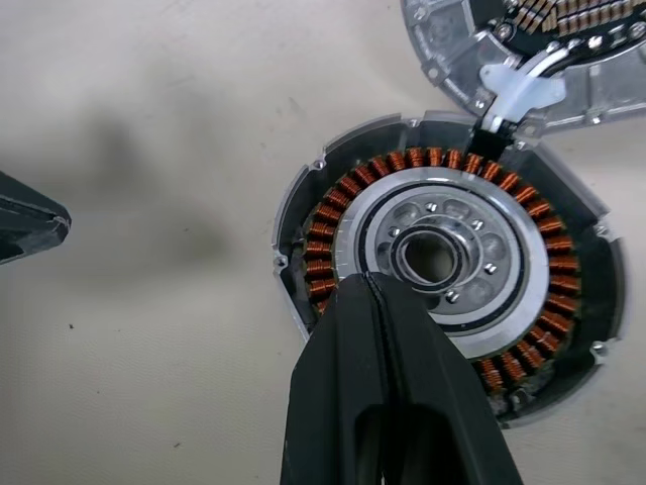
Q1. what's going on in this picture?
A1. a dark gripper is reaching over an opened-up motor with a ring of copper coils, sitting on a pale surface next to another metal part.

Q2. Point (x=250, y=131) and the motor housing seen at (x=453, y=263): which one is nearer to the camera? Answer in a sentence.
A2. Looking at point (x=250, y=131) and the motor housing seen at (x=453, y=263), what sits nearer the lens is the motor housing seen at (x=453, y=263).

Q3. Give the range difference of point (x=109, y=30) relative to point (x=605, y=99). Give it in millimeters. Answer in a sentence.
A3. Point (x=109, y=30) is more remote from the camera than point (x=605, y=99) by 88 mm.

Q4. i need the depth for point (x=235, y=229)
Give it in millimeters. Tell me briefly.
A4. Point (x=235, y=229) lies at roughly 145 mm from the camera.

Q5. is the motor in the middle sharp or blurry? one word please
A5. sharp

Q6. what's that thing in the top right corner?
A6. it's part of a round, silvery metal casing with a dark inside and some wires coming off it.

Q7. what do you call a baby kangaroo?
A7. a joey

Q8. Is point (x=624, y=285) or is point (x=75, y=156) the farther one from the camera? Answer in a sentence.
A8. Seen from the camera, of point (x=624, y=285) and point (x=75, y=156) the further one is point (x=75, y=156).

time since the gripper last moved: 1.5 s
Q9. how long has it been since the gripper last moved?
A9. it's been 1.5 s since the gripper last moved.

